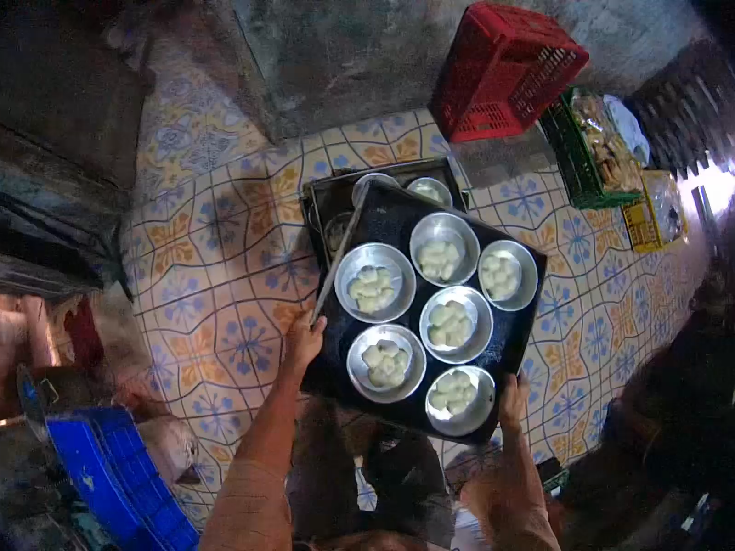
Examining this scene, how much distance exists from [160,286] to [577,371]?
1.862 metres

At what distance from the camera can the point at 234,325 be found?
953mm

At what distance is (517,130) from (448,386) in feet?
3.828

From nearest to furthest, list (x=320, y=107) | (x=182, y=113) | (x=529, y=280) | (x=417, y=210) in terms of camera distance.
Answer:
(x=529, y=280) → (x=417, y=210) → (x=320, y=107) → (x=182, y=113)

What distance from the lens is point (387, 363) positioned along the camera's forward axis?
56.2 centimetres

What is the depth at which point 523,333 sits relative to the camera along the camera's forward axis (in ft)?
1.830

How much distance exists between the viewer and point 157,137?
38.93 inches

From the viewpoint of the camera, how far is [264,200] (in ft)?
3.273

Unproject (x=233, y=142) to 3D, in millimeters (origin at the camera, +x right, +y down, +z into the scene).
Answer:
(-565, -573, 1009)

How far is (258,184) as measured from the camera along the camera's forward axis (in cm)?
100.5

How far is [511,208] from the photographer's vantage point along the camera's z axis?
40.85 inches

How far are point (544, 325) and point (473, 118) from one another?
929 millimetres

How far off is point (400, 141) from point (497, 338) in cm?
82.9

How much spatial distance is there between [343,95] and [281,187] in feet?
1.392

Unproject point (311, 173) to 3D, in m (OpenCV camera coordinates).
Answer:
(-0.210, -0.393, 1.020)

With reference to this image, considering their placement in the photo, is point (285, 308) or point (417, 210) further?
point (285, 308)

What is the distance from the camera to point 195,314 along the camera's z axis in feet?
3.091

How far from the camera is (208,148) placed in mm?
1004

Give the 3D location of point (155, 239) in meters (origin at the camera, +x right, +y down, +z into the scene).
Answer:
(-0.904, -0.157, 0.953)

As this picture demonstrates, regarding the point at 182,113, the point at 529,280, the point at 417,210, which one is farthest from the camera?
the point at 182,113

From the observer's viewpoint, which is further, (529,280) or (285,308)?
(285,308)

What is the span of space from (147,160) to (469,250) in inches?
56.72

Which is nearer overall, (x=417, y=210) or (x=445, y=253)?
(x=445, y=253)
